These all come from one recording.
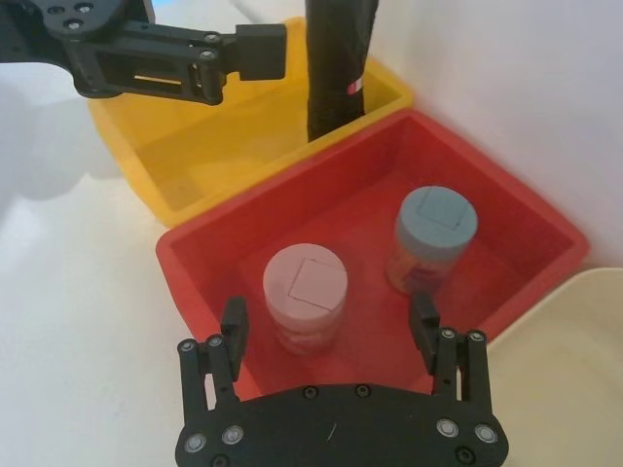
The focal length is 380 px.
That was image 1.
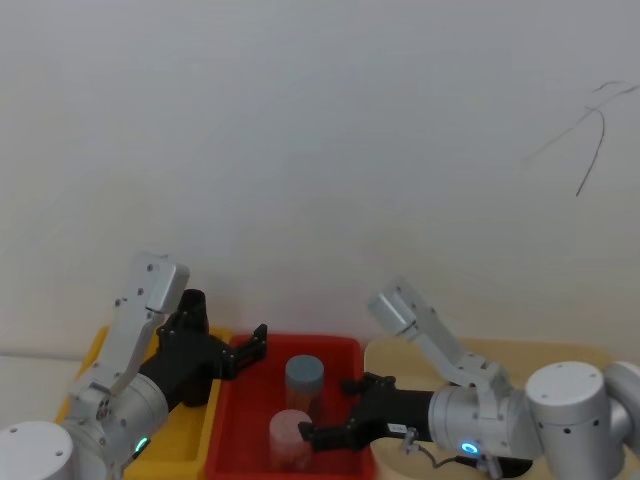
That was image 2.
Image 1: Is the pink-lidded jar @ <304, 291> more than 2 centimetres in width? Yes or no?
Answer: yes
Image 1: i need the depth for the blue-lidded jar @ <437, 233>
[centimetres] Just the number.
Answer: 23.6
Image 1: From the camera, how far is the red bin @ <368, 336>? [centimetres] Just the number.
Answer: 28.3
